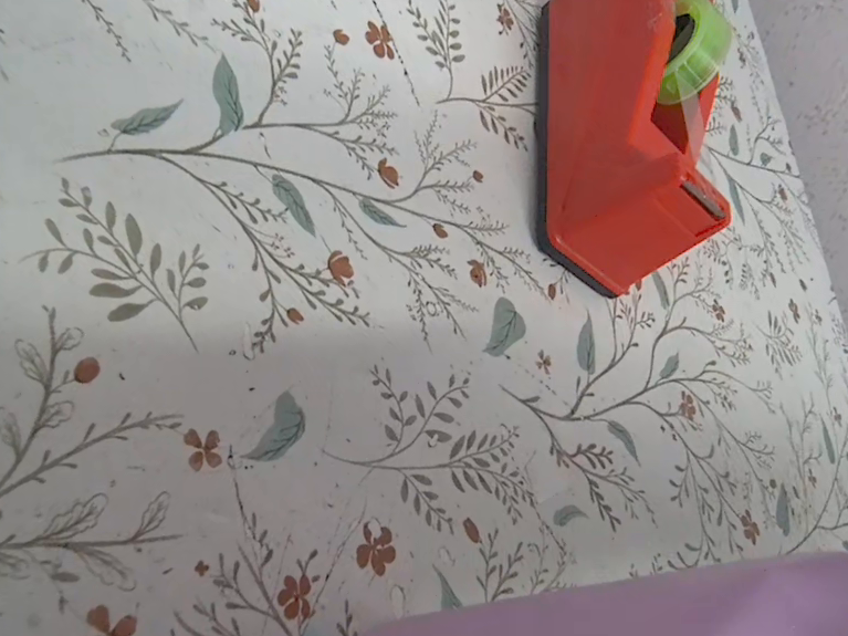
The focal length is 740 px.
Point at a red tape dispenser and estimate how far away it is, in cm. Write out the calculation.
Location: (636, 33)
Endpoints: (538, 110), (710, 111)
Size in pixels = √((710 − 538)² + (111 − 110)²) = 172 px
Real size ≈ 7.9 cm
Distance = focal length × real size ÷ size in pixels = 740 × 7.9 ÷ 172 = 34.0 cm
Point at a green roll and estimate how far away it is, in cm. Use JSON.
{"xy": [702, 38], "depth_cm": 33.7}
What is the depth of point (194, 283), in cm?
22.8
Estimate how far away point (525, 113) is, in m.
0.375
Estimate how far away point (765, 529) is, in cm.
42.9
